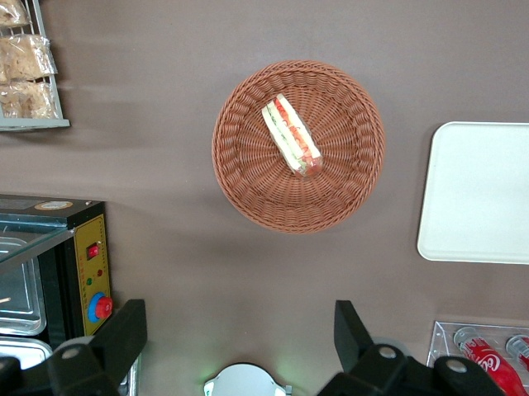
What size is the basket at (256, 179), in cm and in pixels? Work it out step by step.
Real size ≈ 29.0 cm
Edges: (298, 61), (298, 233)
Apparent size = 233 − 61 = 172 px
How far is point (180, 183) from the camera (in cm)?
63.0
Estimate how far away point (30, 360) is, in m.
0.616
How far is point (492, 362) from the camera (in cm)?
57.4
